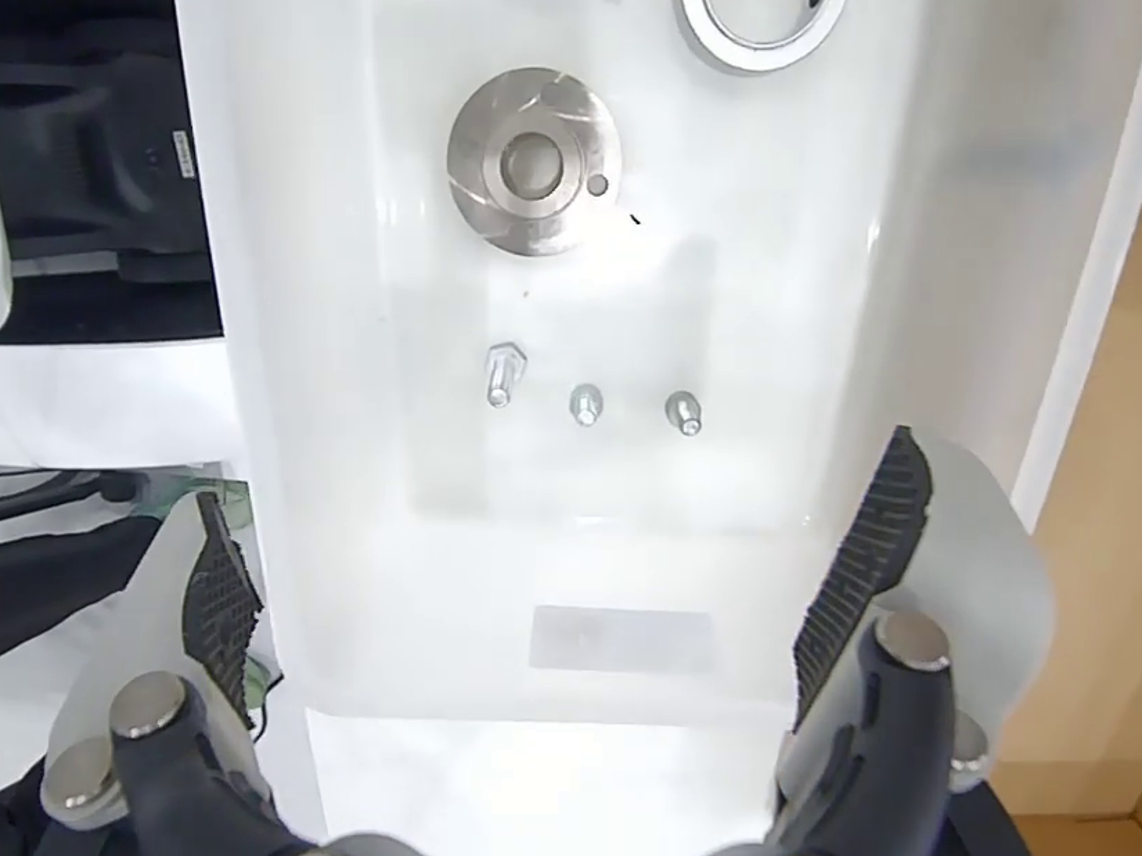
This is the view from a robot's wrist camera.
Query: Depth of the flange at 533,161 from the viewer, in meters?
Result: Roughly 0.200 meters
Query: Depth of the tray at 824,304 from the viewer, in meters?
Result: Roughly 0.235 meters
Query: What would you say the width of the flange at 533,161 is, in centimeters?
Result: Roughly 5.5 centimeters
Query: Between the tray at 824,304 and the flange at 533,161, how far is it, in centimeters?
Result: Roughly 11.4 centimeters
